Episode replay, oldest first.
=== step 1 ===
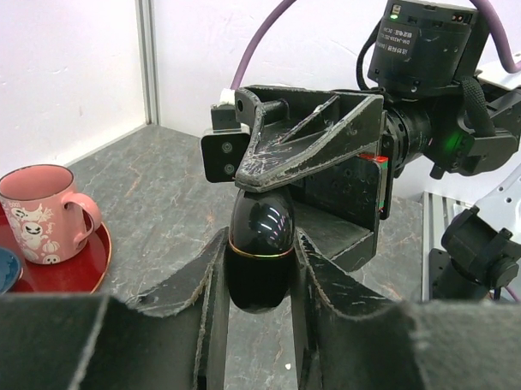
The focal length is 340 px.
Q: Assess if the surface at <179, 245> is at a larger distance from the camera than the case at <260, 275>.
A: Yes
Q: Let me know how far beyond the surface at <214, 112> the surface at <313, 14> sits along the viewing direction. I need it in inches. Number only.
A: 15.4
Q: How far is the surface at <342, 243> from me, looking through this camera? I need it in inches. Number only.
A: 6.7
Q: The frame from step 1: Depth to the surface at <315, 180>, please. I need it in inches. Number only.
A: 7.9
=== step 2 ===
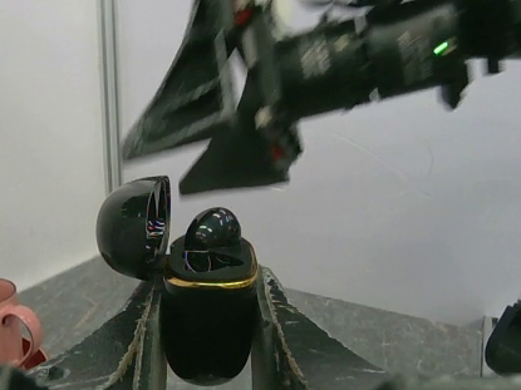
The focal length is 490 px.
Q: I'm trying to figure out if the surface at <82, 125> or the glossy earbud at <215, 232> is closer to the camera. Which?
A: glossy earbud at <215, 232>
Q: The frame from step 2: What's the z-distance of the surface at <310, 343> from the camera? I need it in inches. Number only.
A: 3.6
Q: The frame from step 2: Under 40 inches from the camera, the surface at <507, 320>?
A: Yes
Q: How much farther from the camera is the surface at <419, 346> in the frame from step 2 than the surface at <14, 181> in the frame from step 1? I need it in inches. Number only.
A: 10.3
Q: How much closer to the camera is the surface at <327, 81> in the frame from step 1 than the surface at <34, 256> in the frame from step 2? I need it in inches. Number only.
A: 6.3
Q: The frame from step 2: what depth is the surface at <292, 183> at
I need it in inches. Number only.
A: 34.6
